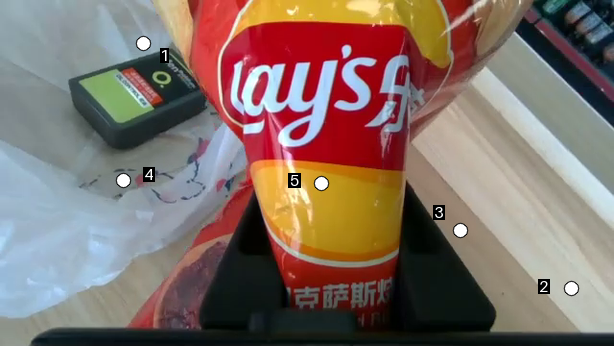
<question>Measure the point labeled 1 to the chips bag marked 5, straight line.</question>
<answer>35.0 centimeters</answer>
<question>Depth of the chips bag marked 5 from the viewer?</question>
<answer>6.5 centimeters</answer>
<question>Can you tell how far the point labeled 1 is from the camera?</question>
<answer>33.5 centimeters</answer>
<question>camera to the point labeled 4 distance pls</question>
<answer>26.2 centimeters</answer>
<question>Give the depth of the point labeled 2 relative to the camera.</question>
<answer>40.1 centimeters</answer>
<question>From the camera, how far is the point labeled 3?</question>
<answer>45.3 centimeters</answer>
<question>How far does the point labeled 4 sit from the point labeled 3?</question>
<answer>43.4 centimeters</answer>
